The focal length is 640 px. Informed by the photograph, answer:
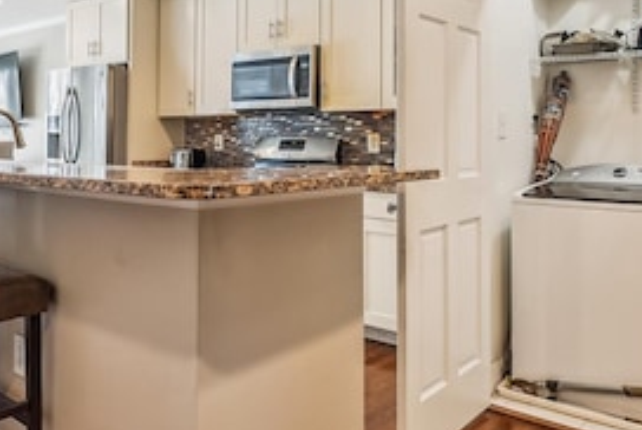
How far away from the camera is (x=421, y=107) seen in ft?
7.29

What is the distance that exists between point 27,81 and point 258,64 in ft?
13.2

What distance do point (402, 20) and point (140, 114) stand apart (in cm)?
328

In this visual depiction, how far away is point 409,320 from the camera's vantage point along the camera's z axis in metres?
2.28

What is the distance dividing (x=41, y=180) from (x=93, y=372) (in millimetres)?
617

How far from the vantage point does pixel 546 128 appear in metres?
3.25

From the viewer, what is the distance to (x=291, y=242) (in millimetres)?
1799

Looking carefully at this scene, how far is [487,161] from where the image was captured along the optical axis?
272 cm

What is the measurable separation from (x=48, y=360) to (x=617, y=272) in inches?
85.5

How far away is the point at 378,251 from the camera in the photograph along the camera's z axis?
382cm

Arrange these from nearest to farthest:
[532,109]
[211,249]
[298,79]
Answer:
1. [211,249]
2. [532,109]
3. [298,79]

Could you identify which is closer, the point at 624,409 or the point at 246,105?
the point at 624,409

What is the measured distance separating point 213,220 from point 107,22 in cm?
409

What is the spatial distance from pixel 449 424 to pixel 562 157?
5.10 ft

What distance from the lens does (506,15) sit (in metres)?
2.93

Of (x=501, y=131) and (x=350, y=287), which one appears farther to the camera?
(x=501, y=131)

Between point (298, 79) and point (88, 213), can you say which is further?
point (298, 79)

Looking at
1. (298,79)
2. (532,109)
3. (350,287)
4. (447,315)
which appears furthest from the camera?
(298,79)

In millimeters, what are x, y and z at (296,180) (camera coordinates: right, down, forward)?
(-63, -82, 1412)

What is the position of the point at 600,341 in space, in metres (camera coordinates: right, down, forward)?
(1.11, 0.49, 2.78)

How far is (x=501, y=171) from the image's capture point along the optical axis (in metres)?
2.95

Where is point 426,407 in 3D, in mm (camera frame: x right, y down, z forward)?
(356, 672, 2406)

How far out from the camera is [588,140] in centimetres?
333
